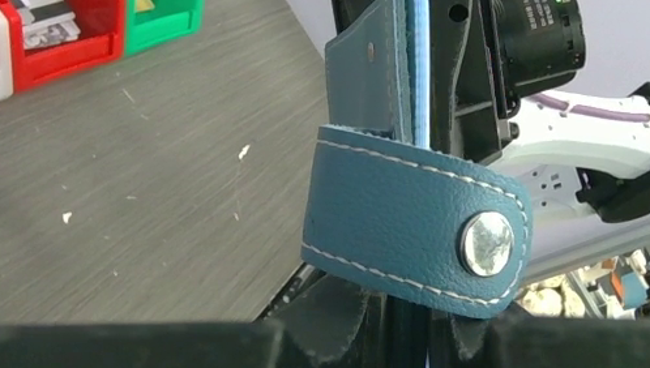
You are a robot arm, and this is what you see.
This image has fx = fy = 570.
What's the depth of the point at (356, 149) in this frame?
Around 90 mm
What's the depth of the point at (279, 264) in this frame?
Around 681 mm
What's the depth of the point at (5, 58) in this frame?
Around 472 mm
What's the depth of the point at (161, 152) in this frame?
Around 619 mm
